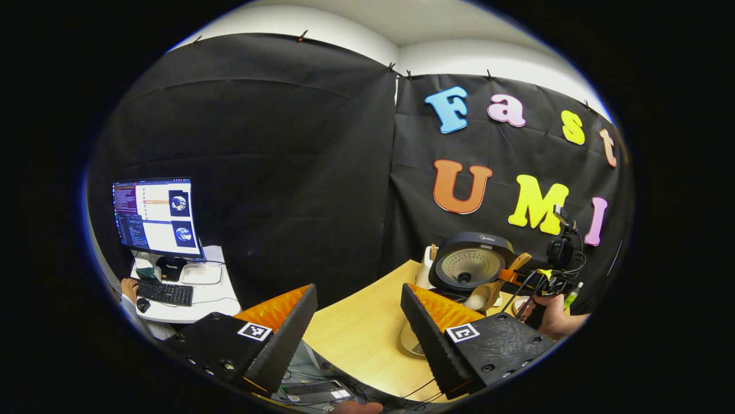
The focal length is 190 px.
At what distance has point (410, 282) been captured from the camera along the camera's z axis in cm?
70.1

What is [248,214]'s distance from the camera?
0.615 meters

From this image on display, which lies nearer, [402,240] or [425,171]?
[425,171]

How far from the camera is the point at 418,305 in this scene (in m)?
0.104

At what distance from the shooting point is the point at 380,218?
41.25 inches

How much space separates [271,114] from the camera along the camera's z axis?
0.550 m

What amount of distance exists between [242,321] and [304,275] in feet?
2.837

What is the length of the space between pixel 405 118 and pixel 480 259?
95.9cm

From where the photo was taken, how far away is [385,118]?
90.0 centimetres

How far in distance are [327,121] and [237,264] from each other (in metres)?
0.808

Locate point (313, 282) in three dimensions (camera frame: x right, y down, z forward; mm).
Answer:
(-286, 436, 875)

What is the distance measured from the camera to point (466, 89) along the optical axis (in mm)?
706

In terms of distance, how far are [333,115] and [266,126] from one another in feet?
1.018

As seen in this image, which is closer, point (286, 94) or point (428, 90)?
point (286, 94)

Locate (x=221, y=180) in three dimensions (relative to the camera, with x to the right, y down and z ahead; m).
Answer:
(-0.538, -0.126, 0.513)

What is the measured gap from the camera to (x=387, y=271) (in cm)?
111.2

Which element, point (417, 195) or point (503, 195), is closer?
point (503, 195)

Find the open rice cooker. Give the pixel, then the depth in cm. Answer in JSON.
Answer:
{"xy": [468, 267], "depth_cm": 39.9}
